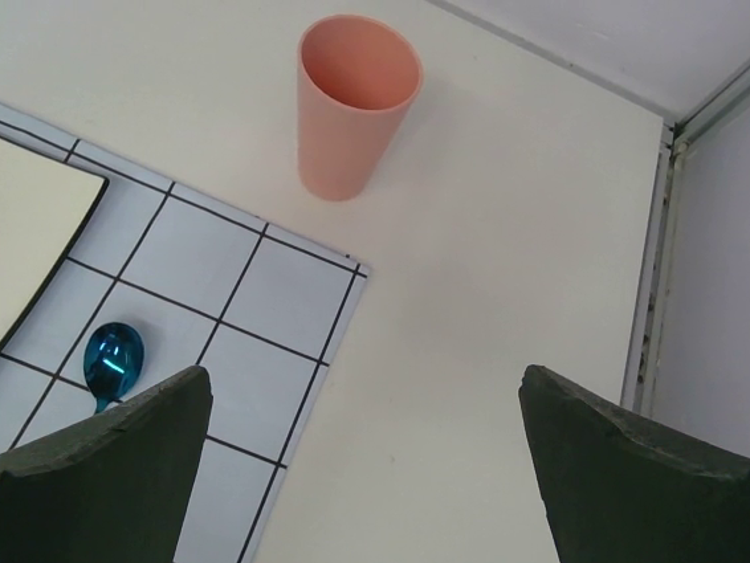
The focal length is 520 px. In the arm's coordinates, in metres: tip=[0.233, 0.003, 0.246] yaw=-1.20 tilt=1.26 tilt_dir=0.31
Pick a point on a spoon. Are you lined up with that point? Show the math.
Spoon: pixel (115, 345)
Spot straight below the gripper: (302, 457)
Gap right in the image ≈ -0.131 m
Gap up in the image ≈ 0.068 m
Image right, in the arm's axes = (cos(yaw), sin(yaw)) = (cos(-1.20), sin(-1.20)) = (0.362, -0.932)
Image up, in the arm's axes = (-sin(yaw), cos(yaw)) = (0.932, 0.362)
Move = gap right * image right + gap up * image up = -0.131 * (0.362, -0.932) + 0.068 * (0.932, 0.362) = (0.016, 0.147) m
Target = tip + move = (0.233, 0.003) + (0.016, 0.147) = (0.249, 0.150) m
Length of the move = sqrt(0.016^2 + 0.147^2) = 0.148 m
Lined up (within 0.02 m)? 0.148 >= 0.02, so no
